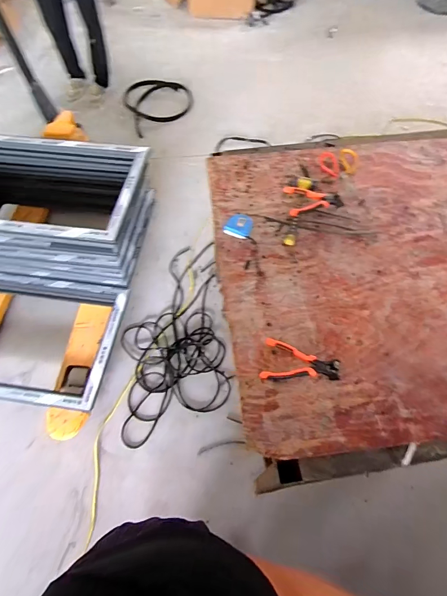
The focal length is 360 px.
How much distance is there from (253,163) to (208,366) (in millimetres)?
854

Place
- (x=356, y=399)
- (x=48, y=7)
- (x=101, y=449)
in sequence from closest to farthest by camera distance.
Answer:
(x=356, y=399), (x=101, y=449), (x=48, y=7)

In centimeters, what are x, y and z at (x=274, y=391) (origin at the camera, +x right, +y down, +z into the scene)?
(11.0, 19.9, 76.0)

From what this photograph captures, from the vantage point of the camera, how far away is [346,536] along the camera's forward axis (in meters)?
1.22

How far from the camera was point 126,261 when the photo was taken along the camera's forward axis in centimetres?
155.3

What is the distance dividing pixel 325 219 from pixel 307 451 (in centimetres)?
63.4

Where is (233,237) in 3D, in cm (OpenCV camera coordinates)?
(2.6, -16.5, 97.2)

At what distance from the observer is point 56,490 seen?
1360mm

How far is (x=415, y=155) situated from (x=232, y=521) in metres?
1.39

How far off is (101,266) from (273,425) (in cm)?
109.5

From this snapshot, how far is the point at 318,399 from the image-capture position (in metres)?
0.76

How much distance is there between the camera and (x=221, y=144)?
93.85 inches

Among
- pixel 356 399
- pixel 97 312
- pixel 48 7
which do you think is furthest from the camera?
pixel 48 7

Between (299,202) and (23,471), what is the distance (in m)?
1.39

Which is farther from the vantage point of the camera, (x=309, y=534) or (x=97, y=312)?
(x=97, y=312)

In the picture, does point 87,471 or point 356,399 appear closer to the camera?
point 356,399

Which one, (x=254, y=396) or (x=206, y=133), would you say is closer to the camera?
(x=254, y=396)

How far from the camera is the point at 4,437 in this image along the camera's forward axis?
1.35 meters

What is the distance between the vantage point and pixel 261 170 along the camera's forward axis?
1.13 meters

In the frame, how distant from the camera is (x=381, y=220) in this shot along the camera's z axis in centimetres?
101.5

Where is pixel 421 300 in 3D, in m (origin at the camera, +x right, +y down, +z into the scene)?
(0.485, 0.005, 0.868)

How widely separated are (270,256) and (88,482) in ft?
3.49

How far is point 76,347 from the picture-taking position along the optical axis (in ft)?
4.99
